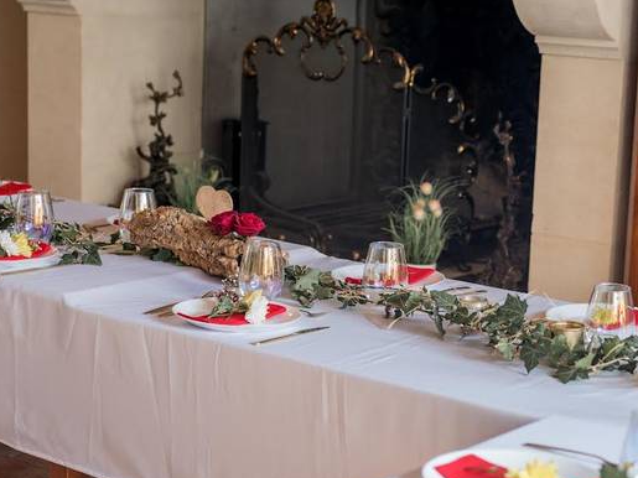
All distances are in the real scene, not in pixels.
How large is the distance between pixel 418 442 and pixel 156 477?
0.63 meters

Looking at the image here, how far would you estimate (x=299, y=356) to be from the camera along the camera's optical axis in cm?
251

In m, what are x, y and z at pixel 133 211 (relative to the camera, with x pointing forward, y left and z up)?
(3.45, 0.45, 0.07)

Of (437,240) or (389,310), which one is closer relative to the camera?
(389,310)

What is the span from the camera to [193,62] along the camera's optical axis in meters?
6.00

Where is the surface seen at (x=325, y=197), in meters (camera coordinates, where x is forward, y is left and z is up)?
(5.50, -0.02, 0.16)

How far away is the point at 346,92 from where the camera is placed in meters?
5.34

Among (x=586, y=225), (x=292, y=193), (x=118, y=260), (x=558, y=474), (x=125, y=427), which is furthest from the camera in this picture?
(x=292, y=193)

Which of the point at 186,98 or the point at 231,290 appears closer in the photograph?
the point at 231,290

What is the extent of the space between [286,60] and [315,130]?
0.98 ft

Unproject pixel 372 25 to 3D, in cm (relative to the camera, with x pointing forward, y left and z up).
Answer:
(529, -20, 80)

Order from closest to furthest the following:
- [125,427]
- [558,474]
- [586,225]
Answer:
[558,474] < [125,427] < [586,225]

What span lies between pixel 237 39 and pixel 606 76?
80.9 inches

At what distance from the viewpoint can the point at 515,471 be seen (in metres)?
1.75

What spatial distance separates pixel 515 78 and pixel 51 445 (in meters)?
2.57

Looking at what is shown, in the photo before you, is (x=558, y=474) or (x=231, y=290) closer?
(x=558, y=474)

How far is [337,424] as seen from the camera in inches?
96.0

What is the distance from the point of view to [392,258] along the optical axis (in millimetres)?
2863

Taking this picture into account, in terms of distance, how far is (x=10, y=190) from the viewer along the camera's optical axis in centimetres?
407

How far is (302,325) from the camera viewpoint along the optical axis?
2.74 metres

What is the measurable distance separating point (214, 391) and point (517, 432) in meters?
0.72

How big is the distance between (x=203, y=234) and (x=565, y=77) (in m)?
1.65

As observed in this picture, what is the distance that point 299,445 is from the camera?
2.49m
